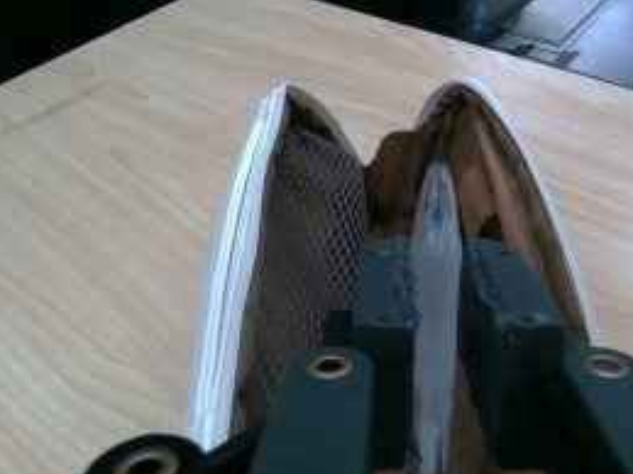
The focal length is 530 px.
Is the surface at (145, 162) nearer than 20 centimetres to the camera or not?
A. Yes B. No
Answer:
B. No
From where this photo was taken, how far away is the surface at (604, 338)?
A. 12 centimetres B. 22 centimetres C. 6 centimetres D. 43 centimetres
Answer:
B. 22 centimetres
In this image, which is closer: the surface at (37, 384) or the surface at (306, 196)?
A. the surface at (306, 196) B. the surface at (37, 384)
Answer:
A. the surface at (306, 196)
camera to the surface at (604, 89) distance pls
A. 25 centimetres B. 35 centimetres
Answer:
B. 35 centimetres
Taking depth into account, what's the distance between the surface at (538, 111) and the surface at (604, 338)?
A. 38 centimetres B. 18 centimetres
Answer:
B. 18 centimetres
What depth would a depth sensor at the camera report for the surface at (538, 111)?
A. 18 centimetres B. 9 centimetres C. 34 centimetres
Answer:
C. 34 centimetres
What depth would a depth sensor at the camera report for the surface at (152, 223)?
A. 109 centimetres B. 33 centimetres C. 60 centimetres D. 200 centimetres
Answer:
B. 33 centimetres
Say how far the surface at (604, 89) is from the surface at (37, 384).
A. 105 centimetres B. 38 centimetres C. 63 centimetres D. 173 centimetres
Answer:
B. 38 centimetres
